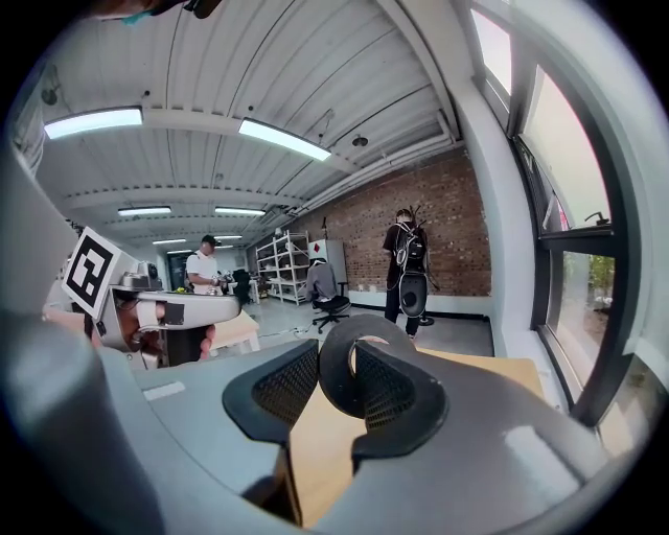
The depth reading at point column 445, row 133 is 1.5 meters.
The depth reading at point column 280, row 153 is 2.2 meters.
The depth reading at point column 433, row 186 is 2.1 meters.
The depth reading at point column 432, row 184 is 2.1 meters.
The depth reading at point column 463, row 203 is 1.8 meters.
